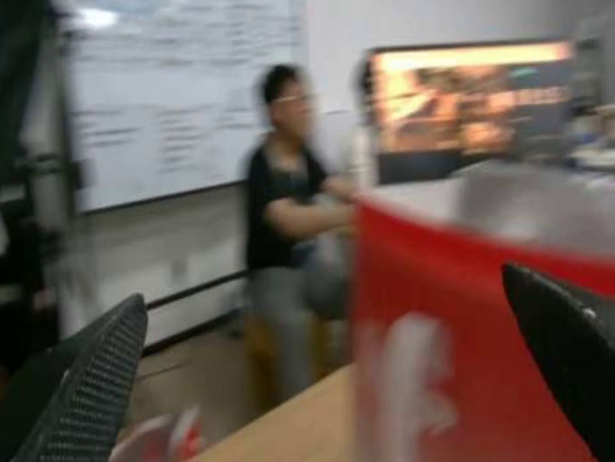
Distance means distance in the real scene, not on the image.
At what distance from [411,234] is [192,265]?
271.1 cm

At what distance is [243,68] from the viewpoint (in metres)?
2.715

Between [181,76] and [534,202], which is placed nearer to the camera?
[534,202]

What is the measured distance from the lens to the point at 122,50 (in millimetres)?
2193

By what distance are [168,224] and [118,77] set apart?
2.415 ft

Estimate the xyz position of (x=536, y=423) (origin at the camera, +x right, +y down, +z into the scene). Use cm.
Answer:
(8.7, 5.5, 16.6)

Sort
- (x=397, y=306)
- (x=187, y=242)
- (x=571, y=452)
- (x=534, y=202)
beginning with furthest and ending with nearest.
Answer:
(x=187, y=242) → (x=534, y=202) → (x=397, y=306) → (x=571, y=452)

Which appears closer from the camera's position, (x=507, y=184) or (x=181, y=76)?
(x=507, y=184)

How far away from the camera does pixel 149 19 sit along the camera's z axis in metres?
2.282

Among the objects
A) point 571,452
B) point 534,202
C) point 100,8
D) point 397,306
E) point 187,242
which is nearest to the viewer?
point 571,452

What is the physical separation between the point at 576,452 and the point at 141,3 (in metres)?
2.500

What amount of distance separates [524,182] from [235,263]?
2700mm

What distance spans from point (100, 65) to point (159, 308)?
112.4 centimetres

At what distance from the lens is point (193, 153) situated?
8.237ft

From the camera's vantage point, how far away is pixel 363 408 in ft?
0.866

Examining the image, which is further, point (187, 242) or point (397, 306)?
point (187, 242)

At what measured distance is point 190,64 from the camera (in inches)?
97.06

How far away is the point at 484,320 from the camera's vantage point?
0.175 meters

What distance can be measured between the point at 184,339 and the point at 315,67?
1705 millimetres

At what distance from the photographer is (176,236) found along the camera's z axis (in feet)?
8.818

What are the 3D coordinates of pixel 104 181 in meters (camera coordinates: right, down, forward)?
(-1.046, -0.191, 2.163)

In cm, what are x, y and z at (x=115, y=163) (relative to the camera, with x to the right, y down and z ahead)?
(-100.0, -26.2, 219.7)

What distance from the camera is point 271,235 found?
5.492 feet
